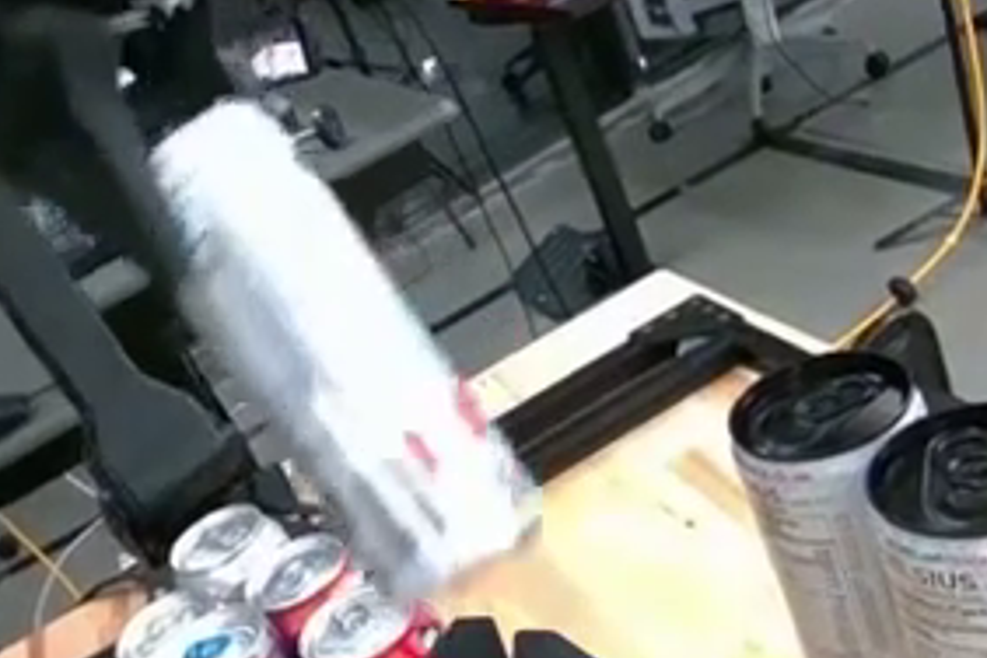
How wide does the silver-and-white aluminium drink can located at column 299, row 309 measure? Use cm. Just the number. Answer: 5.3
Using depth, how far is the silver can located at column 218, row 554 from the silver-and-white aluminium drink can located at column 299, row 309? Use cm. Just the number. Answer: 28.6
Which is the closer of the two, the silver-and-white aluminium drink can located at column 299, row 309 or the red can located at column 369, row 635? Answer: silver-and-white aluminium drink can
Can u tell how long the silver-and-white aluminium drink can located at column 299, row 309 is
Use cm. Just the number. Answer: 15.4
